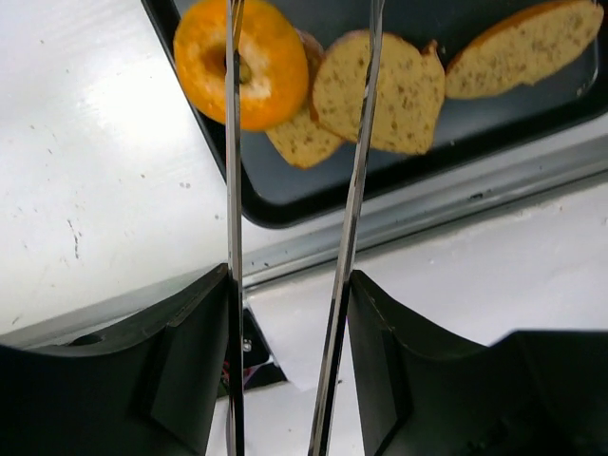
Q1. How far forward until the jaws are level with the glossy orange bun (centimetres)?
A1. 15.9 cm

Q2. Please report the left/right offset of the glossy orange bun from the gripper. [centimetres]
A2. left by 1.6 cm

